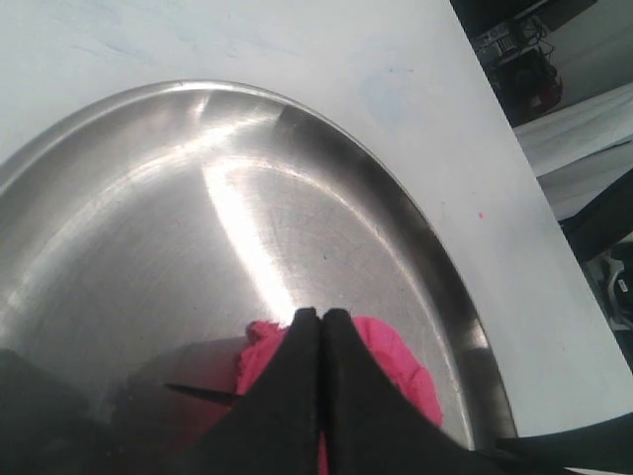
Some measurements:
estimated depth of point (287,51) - 23.4 cm
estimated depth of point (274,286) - 17.1 cm
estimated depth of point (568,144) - 207.4 cm
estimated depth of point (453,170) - 36.7 cm
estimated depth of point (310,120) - 20.3 cm
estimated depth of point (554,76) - 339.9 cm
